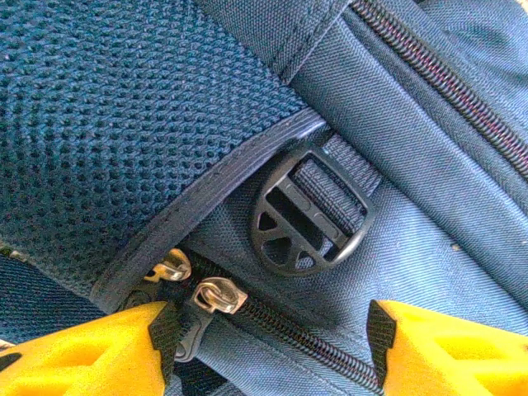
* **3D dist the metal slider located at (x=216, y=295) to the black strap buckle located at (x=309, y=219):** 3.4 cm
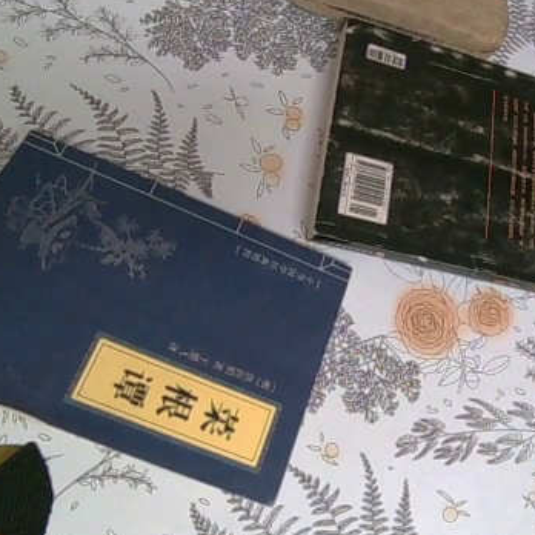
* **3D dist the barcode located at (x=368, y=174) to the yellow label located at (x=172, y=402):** 16.2 cm
